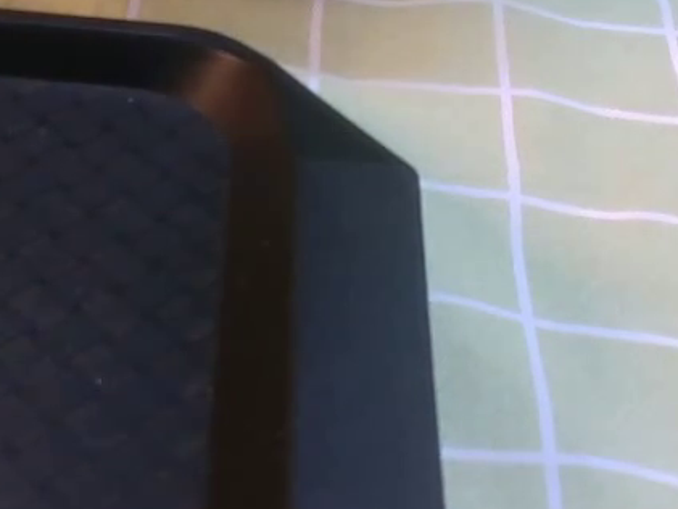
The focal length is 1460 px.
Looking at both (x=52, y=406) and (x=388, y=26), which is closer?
(x=52, y=406)

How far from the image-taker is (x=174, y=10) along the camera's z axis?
1.176 ft

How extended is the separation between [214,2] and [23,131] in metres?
0.072

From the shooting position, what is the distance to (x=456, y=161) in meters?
0.333

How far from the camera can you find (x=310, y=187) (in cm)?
27.5

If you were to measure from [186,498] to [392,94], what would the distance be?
0.433 ft

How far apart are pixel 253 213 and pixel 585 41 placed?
0.389ft

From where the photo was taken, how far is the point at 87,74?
1.066 ft

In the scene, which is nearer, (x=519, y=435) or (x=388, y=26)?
(x=519, y=435)

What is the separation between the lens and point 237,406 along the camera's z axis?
0.874 feet

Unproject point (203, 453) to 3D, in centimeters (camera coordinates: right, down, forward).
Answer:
(-2.4, 3.5, 25.8)

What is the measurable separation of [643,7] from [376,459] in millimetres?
202

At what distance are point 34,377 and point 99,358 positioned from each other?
0.013 meters

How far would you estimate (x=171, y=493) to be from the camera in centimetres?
25.1

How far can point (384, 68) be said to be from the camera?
13.95 inches

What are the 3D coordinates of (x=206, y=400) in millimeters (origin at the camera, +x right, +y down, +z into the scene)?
(-24, 27, 267)

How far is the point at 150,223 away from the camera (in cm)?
29.7

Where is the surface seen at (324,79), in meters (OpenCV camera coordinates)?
(-0.003, -0.042, 0.348)

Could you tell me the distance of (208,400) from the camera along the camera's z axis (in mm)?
267

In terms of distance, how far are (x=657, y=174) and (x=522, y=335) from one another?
6.5cm
